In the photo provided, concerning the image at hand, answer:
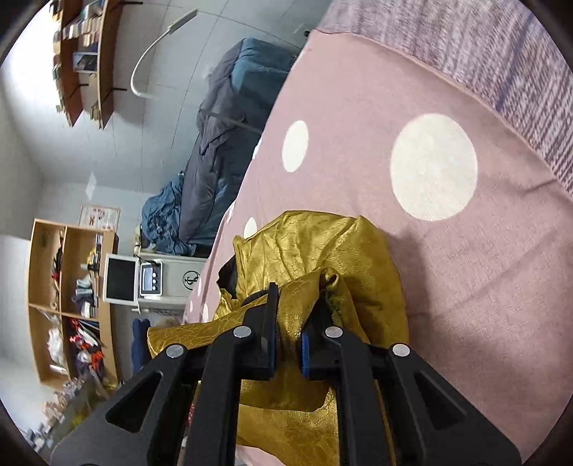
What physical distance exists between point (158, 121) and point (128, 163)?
80.4 centimetres

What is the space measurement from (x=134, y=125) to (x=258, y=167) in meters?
1.70

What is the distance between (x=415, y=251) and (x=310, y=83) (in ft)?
0.83

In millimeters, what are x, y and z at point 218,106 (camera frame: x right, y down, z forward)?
(-233, -445, 662)

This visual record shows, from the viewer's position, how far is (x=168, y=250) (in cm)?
180.5

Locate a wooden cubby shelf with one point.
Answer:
(64, 298)

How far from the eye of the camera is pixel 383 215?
0.16 meters

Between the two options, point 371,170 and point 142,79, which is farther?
point 142,79

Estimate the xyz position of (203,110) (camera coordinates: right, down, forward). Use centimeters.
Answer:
(-33.2, -49.9, 75.7)

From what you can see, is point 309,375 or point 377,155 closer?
point 309,375

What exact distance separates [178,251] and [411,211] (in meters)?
2.00

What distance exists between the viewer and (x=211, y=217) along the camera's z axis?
1.42 m

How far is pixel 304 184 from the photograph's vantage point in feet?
0.85

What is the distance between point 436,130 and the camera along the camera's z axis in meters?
0.11

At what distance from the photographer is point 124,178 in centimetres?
206.8

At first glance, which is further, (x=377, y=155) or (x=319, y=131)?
(x=319, y=131)

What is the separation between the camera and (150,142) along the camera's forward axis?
63.41 inches

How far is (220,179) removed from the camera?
991mm
